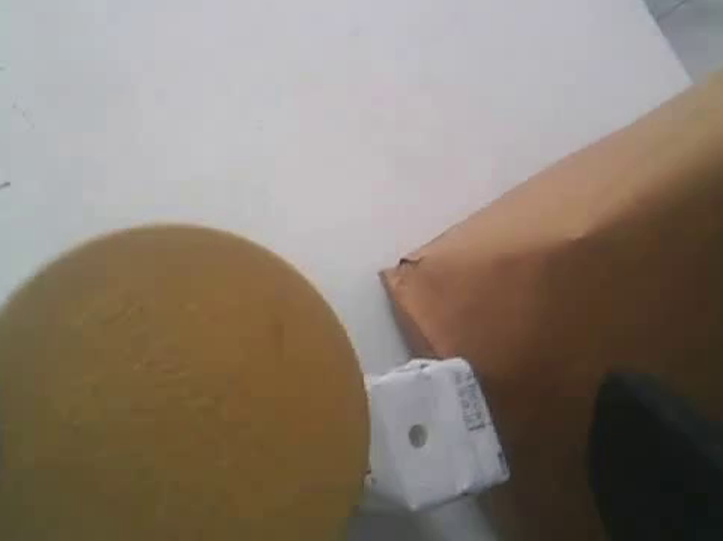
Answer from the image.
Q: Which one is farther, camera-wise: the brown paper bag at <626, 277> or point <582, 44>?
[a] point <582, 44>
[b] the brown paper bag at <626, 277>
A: [a]
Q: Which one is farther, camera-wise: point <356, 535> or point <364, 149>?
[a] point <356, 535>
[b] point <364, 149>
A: [b]
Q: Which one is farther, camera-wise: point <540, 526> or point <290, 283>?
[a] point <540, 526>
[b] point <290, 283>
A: [a]
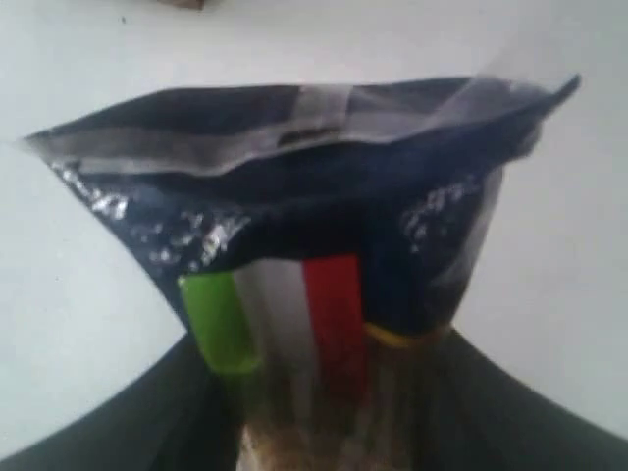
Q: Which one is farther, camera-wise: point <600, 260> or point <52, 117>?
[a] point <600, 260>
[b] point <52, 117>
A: [b]
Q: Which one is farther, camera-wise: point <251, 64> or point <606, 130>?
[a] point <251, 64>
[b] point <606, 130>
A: [a]
